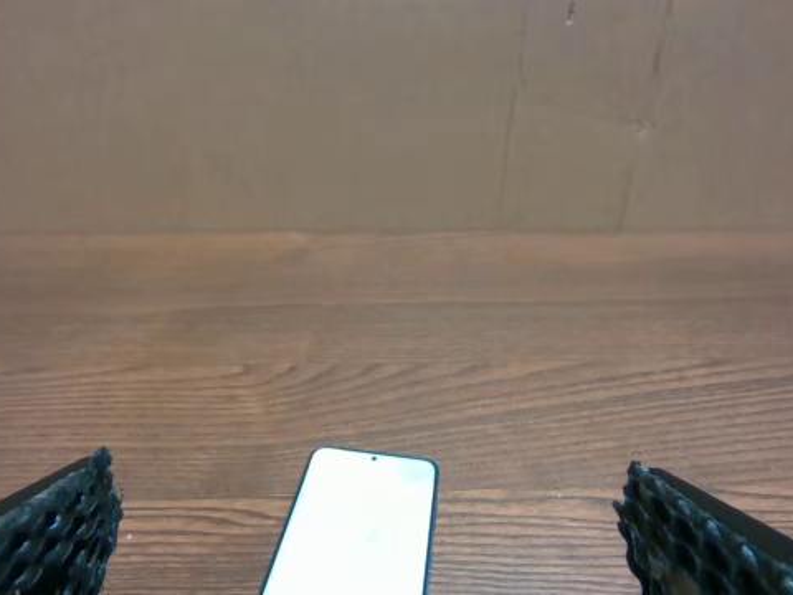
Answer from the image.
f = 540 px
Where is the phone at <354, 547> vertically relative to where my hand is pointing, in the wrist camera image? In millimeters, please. down by 154 millimeters
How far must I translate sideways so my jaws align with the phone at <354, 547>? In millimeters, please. left by 10 millimeters
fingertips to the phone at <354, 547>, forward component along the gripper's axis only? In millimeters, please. around 112 millimeters
